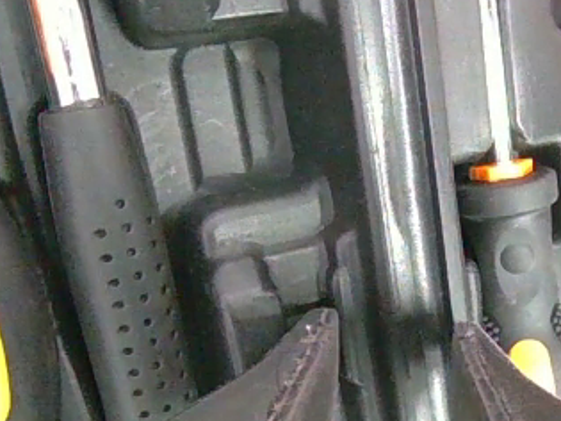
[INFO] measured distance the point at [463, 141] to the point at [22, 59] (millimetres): 86
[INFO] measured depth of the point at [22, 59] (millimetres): 126
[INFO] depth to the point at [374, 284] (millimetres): 139
